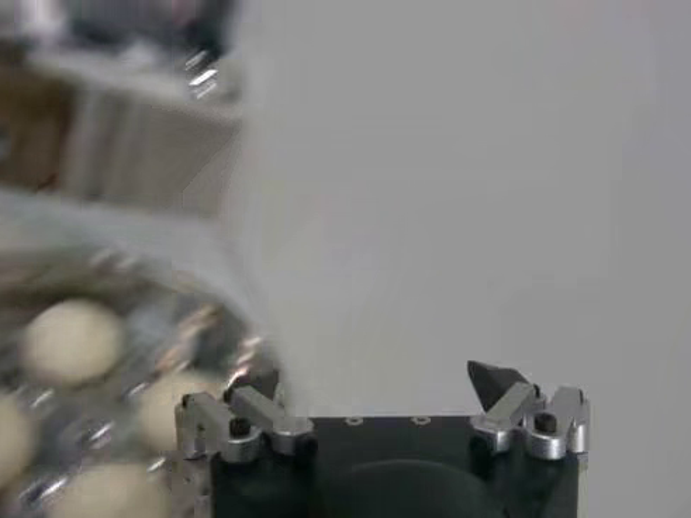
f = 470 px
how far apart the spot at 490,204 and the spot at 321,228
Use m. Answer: Approximately 0.310 m.
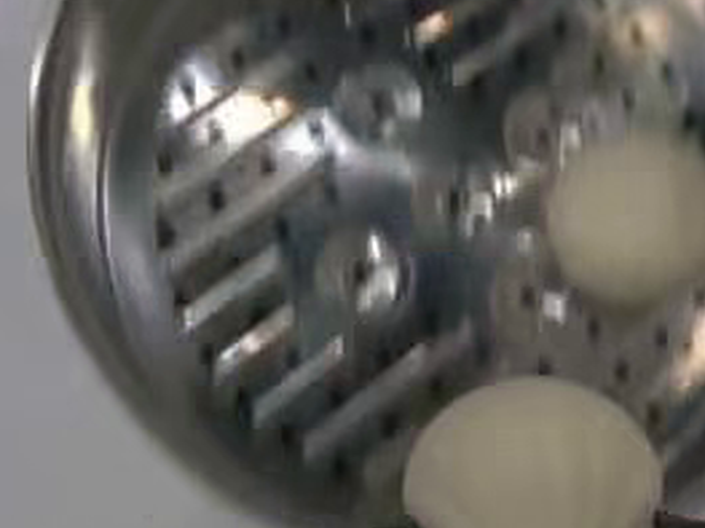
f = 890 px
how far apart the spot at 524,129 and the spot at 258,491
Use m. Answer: Approximately 0.187 m.
